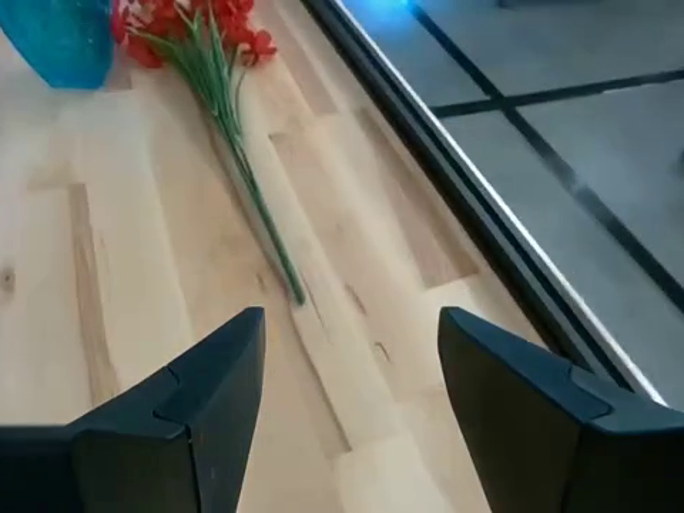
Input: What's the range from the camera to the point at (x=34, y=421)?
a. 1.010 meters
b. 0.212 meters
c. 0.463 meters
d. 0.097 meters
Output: b. 0.212 meters
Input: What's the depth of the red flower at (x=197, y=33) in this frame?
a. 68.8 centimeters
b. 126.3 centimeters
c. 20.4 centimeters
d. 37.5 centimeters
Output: d. 37.5 centimeters
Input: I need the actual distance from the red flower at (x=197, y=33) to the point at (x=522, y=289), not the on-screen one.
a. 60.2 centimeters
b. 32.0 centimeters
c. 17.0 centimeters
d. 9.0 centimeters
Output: b. 32.0 centimeters
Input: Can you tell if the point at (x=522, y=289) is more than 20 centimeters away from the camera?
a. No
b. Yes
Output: b. Yes
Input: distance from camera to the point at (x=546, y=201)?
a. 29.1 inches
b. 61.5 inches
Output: b. 61.5 inches
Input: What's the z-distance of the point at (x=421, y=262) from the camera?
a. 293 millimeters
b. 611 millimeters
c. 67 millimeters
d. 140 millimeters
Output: a. 293 millimeters
